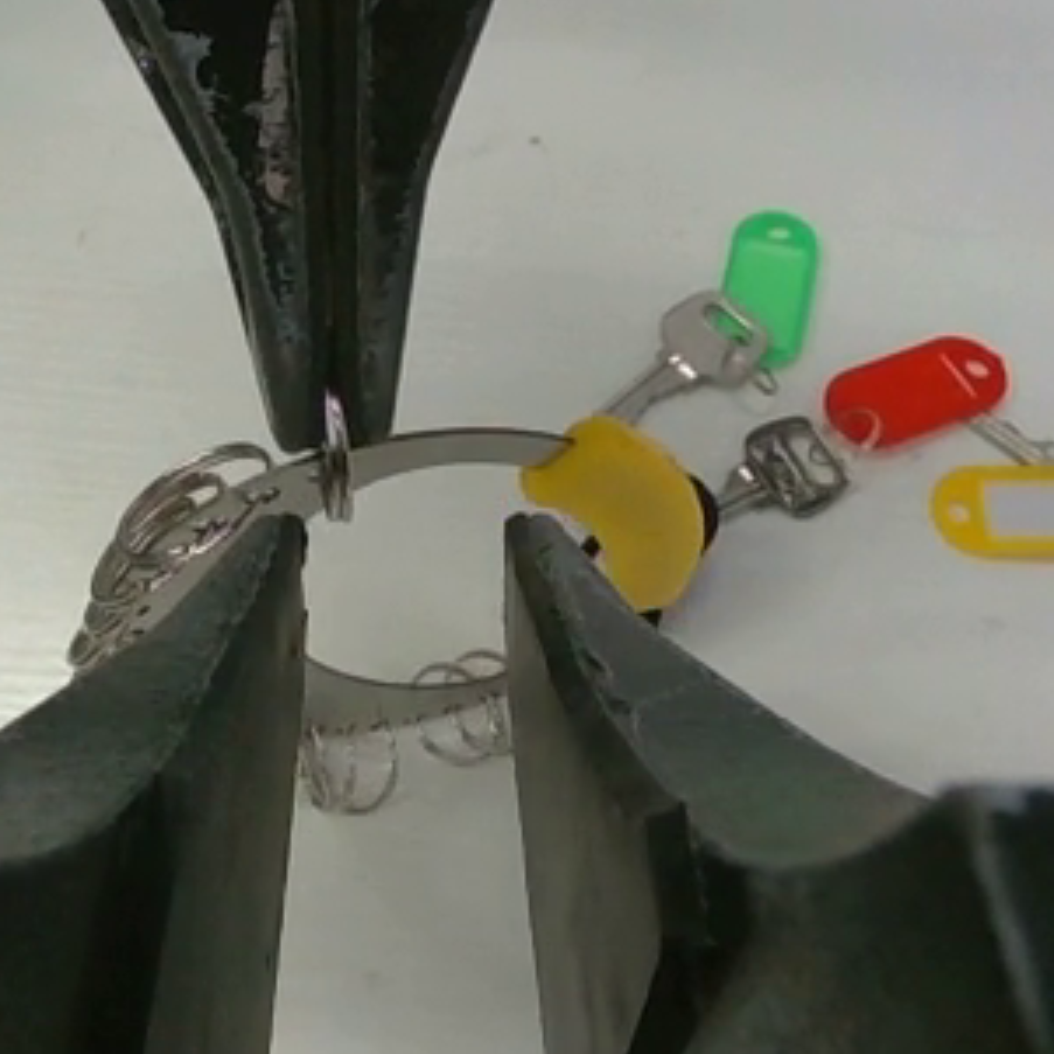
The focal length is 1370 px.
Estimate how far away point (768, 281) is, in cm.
34.3
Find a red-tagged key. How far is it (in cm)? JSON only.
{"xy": [901, 397], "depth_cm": 32.5}
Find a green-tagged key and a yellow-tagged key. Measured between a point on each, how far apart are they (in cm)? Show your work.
Green-tagged key: pixel (768, 278), depth ≈ 34.4 cm
Yellow-tagged key: pixel (1048, 505), depth ≈ 31.1 cm
Difference in the image plane ≈ 7.8 cm
Depth difference = 34.4 - 31.1 = 3.3 cm
Total distance = √(difference in the image plane² + depth difference²) = √(7.8² + 3.3²) = 8.5 cm
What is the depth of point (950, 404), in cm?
32.4
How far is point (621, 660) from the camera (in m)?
0.101
